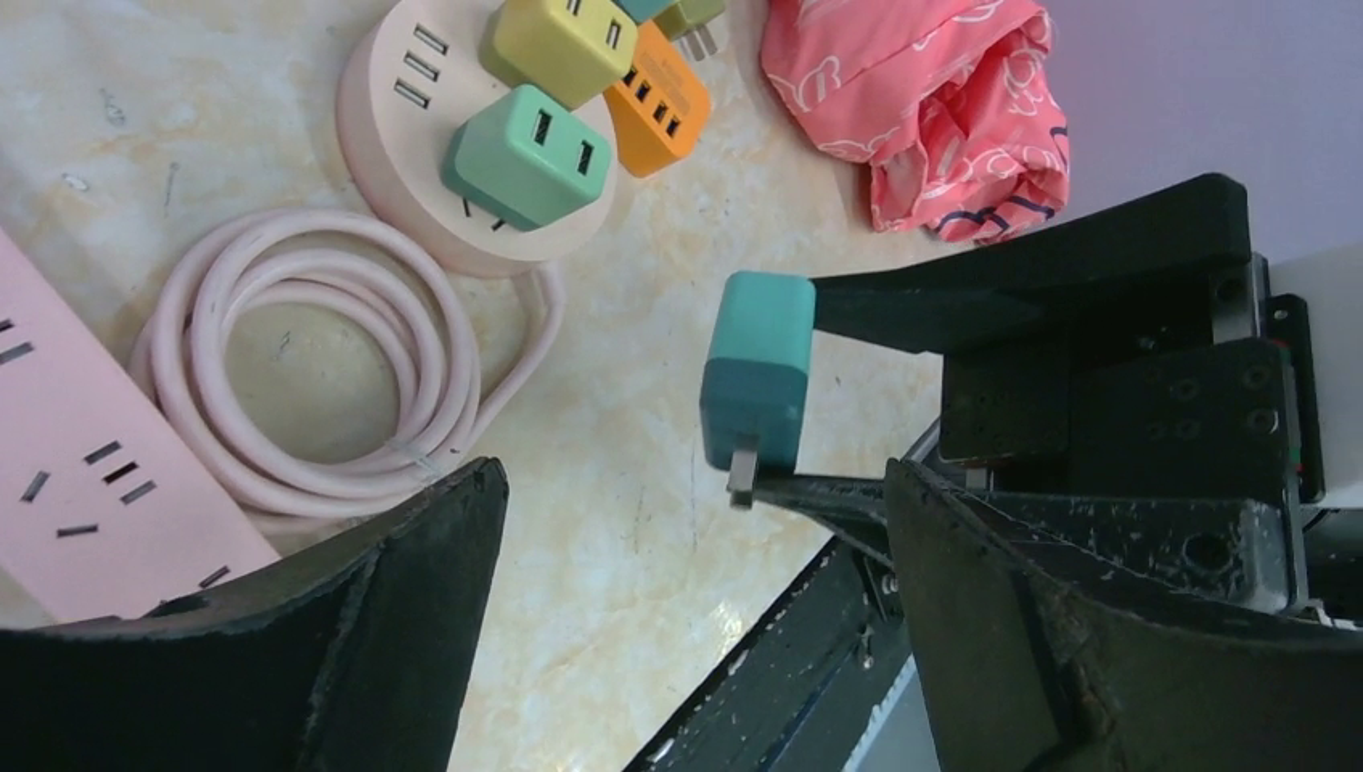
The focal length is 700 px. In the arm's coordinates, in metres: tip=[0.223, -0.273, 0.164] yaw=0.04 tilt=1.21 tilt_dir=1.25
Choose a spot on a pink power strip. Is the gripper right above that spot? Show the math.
Pink power strip: pixel (126, 529)
Going straight down, the gripper lands at: (411, 496)
Offset right in the picture ≈ -0.086 m
Offset up in the picture ≈ -0.012 m
Picture right, in the arm's axes = (cos(yaw), sin(yaw)) = (cos(0.04), sin(0.04)) = (0.999, 0.040)
Picture up, in the arm's axes = (-sin(yaw), cos(yaw)) = (-0.040, 0.999)
Move = offset right × picture right + offset up × picture up = -0.086 × (0.999, 0.040) + (-0.012) × (-0.040, 0.999) = (-0.085, -0.015) m
Target = tip + move = (0.223, -0.273) + (-0.085, -0.015) = (0.138, -0.288) m
Length of the move = √((-0.085)² + (-0.015)²) = 0.086 m
Lined up (within 0.02 m)? 0.086 ≥ 0.02, so no
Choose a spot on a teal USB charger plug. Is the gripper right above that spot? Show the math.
Teal USB charger plug: pixel (528, 156)
Going straight down, the gripper lands at: (411, 496)
Offset right in the picture ≈ -0.003 m
Offset up in the picture ≈ 0.105 m
Picture right, in the arm's axes = (cos(yaw), sin(yaw)) = (cos(0.04), sin(0.04)) = (0.999, 0.040)
Picture up, in the arm's axes = (-sin(yaw), cos(yaw)) = (-0.040, 0.999)
Move = offset right × picture right + offset up × picture up = -0.003 × (0.999, 0.040) + 0.105 × (-0.040, 0.999) = (-0.007, 0.105) m
Target = tip + move = (0.223, -0.273) + (-0.007, 0.105) = (0.216, -0.168) m
Length of the move = √((-0.007)² + 0.105²) = 0.105 m
Lined up (within 0.02 m)? 0.105 ≥ 0.02, so no
